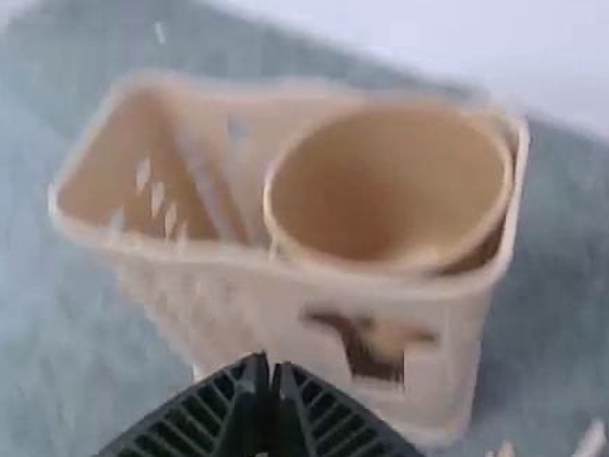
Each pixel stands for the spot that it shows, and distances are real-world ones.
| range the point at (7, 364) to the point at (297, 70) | 29.1 cm. |
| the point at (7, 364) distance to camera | 39.8 cm. |
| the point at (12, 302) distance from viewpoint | 42.2 cm. |
